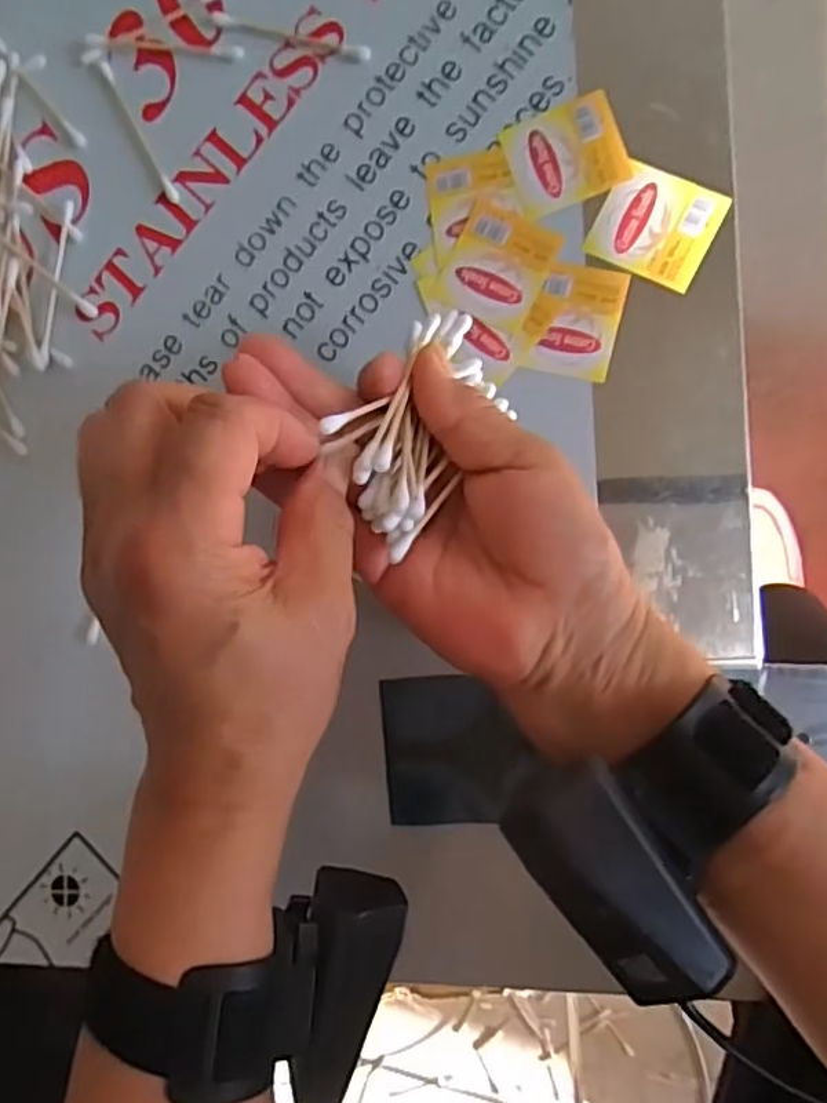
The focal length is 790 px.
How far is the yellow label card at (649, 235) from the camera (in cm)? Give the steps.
Edges: (603, 201), (709, 248)
Physical size ≈ 4.5 cm
Size in the image = √((709 - 603)² + (248 - 201)²) = 116 px
Distance from the camera = focal length × physical size / size in the image = 790 × 4.5 / 116 = 30.6 cm
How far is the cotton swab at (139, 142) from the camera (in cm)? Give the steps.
Edges: (101, 61), (176, 205)
Physical size ≈ 7.1 cm
Size in the image = √((176 - 101)² + (205 - 61)²) = 162 px
Distance from the camera = focal length × physical size / size in the image = 790 × 7.1 / 162 = 34.6 cm
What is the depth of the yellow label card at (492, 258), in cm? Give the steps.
Edges: (523, 215), (466, 313)
Physical size ≈ 4.5 cm
Size in the image = √((523 - 466)² + (313 - 215)²) = 113 px
Distance from the camera = focal length × physical size / size in the image = 790 × 4.5 / 113 = 31.5 cm
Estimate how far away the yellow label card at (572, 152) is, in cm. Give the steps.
Edges: (512, 179), (621, 136)
Physical size ≈ 4.7 cm
Size in the image = √((621 - 512)² + (179 - 136)²) = 117 px
Distance from the camera = focal length × physical size / size in the image = 790 × 4.7 / 117 = 31.7 cm
